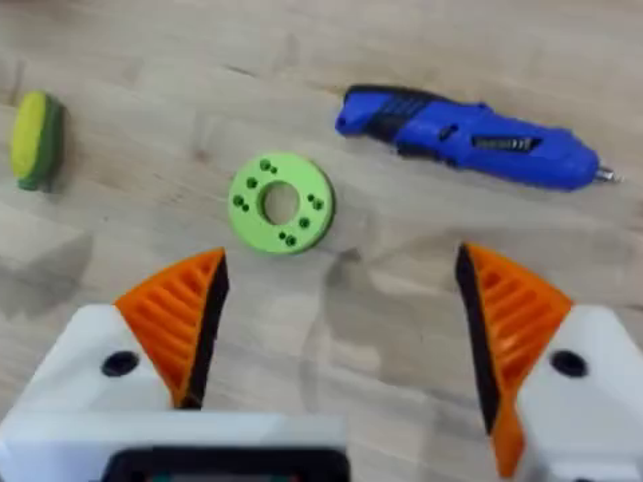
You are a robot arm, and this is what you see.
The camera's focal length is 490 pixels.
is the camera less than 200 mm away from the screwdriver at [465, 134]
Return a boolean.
false

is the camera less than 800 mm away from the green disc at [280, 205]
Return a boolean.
true

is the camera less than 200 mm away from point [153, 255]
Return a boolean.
false

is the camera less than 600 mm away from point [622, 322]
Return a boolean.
true

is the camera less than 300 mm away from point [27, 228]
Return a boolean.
false

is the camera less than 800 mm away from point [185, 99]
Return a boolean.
true

